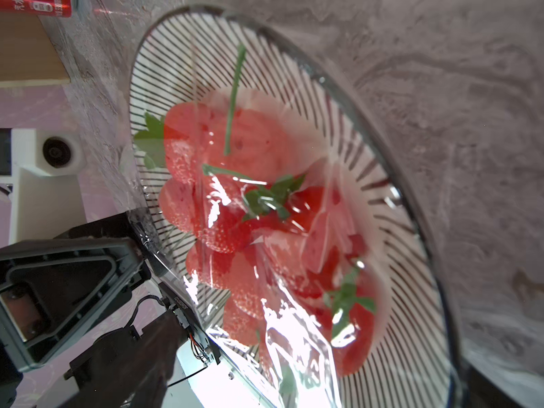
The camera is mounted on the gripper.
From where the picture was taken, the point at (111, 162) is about 41 centimeters away.
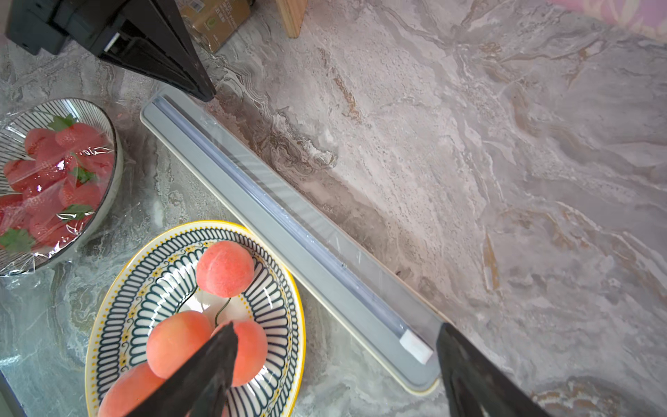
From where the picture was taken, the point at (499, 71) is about 27 centimeters away.
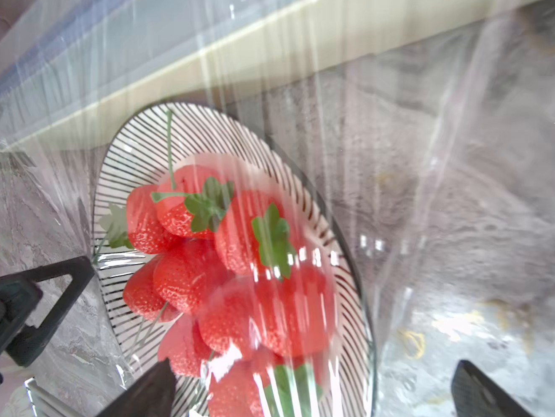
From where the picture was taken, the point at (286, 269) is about 12 centimeters away.
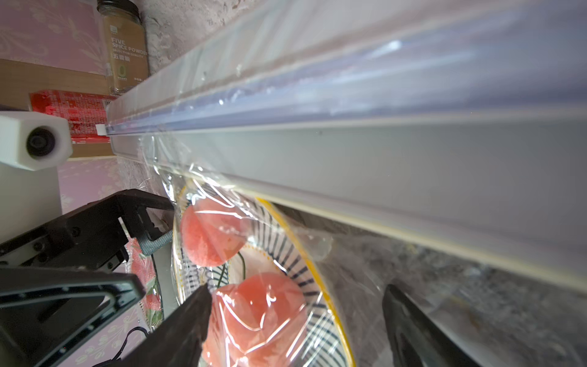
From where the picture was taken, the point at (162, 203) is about 20 centimeters away.
